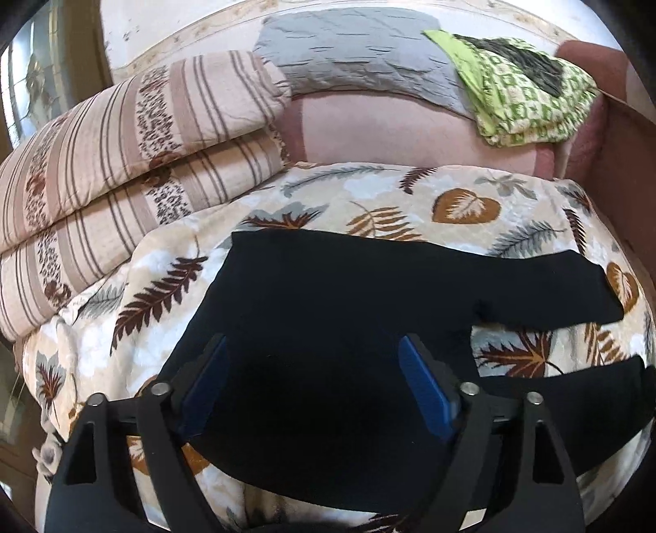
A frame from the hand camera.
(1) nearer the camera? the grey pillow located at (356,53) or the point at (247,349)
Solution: The point at (247,349) is the nearer one.
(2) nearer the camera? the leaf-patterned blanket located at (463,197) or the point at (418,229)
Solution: The point at (418,229) is the nearer one.
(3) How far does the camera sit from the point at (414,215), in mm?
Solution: I'd estimate 352 mm.
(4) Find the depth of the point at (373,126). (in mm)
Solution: About 521 mm from the camera.
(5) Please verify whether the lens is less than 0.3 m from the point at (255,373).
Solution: Yep.
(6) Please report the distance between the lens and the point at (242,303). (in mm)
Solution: Somewhere near 248 mm.
